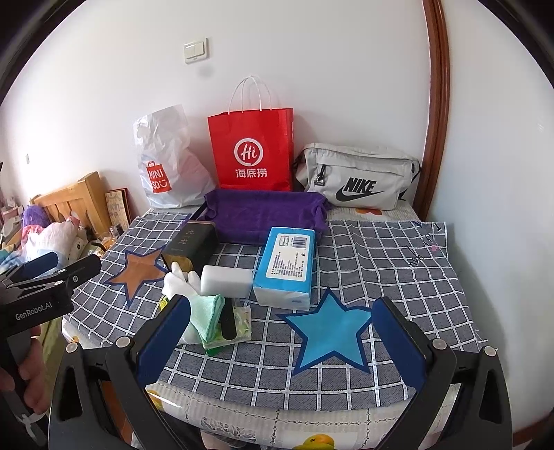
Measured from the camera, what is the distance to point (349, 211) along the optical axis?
596 mm

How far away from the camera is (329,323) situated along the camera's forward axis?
0.318 m

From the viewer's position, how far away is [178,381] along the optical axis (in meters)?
0.234

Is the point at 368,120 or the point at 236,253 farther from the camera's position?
the point at 368,120

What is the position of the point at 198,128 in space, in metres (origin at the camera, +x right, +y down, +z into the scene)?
(-0.291, -0.374, 0.641)

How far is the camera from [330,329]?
12.10 inches

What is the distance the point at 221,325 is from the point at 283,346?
10.0cm

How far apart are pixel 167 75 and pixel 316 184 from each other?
66.3 centimetres

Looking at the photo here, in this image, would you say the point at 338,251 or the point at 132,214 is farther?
the point at 132,214

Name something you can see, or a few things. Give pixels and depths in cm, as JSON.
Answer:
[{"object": "black strip", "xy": [229, 320], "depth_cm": 28.4}, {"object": "checked cloth", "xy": [398, 263], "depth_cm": 41.2}]

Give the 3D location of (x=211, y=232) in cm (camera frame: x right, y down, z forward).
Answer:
(-15.1, -0.8, 44.3)

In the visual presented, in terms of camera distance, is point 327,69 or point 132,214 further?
point 132,214

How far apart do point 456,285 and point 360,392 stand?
12.29 inches

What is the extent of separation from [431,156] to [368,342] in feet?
2.173

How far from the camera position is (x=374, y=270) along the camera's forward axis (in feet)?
1.307

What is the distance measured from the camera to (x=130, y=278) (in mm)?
398

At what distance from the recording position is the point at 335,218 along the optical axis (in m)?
0.569

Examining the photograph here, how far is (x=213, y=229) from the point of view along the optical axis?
45.6cm
